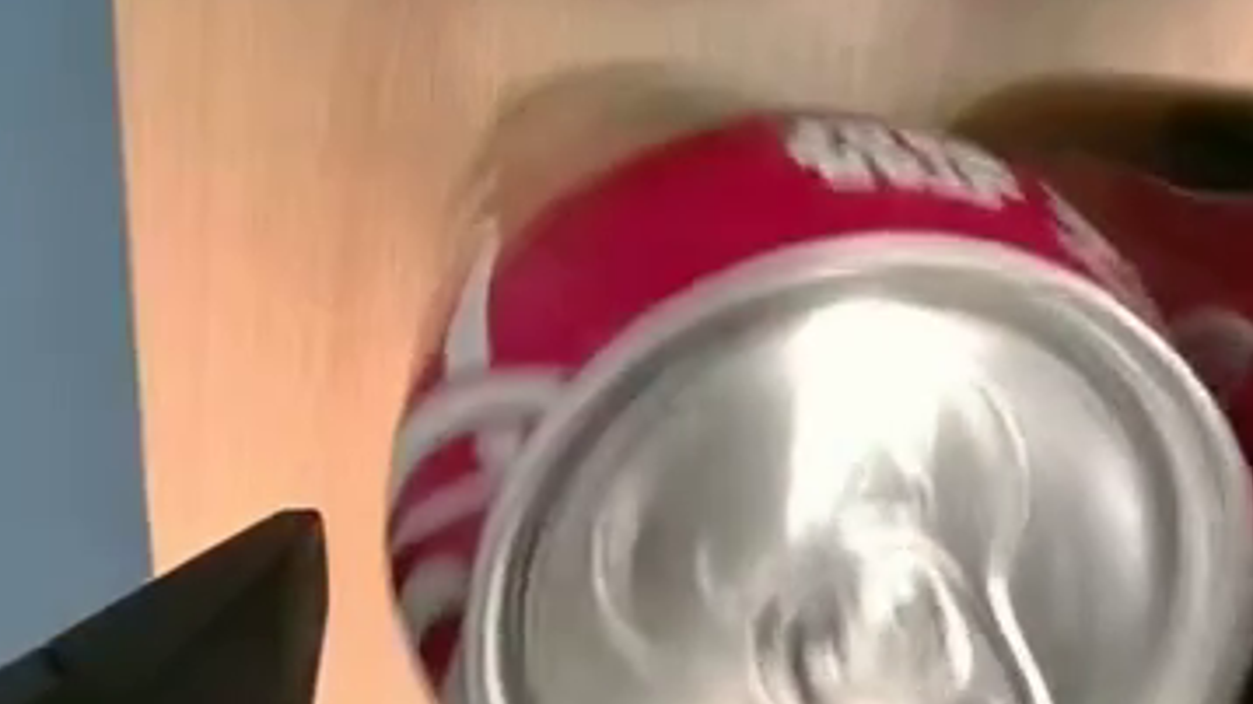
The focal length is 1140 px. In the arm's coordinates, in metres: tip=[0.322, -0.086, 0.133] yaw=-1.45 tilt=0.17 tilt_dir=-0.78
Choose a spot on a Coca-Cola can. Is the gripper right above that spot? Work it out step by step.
Coca-Cola can: at (838, 579)
Going straight down, the gripper lands at: (734, 565)
Error right in the image ≈ -0.001 m
Error up in the image ≈ 0.013 m
Image right, in the arm's axes = (cos(yaw), sin(yaw)) = (cos(-1.45), sin(-1.45)) = (0.121, -0.993)
Image up, in the arm's axes = (-sin(yaw), cos(yaw)) = (0.993, 0.121)
Move = error right × image right + error up × image up = -0.001 × (0.121, -0.993) + 0.013 × (0.993, 0.121) = (0.013, 0.003) m
Goal = tip + move = (0.322, -0.086) + (0.013, 0.003) = (0.335, -0.083) m
Length of the move = √(0.013² + 0.003²) = 0.013 m
Lined up (within 0.02 m)? 0.013 < 0.02, so yes
